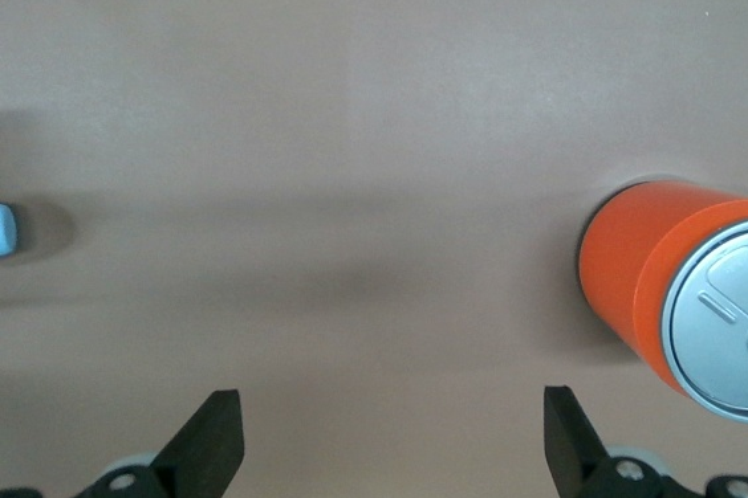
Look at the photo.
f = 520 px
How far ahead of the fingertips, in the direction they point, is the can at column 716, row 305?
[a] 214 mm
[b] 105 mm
a
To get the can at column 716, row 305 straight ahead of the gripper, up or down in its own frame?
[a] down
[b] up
a
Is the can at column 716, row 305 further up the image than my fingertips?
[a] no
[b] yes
b
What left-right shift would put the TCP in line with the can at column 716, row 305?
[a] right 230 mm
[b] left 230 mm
a
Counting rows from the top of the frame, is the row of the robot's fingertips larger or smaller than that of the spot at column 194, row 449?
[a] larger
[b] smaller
b
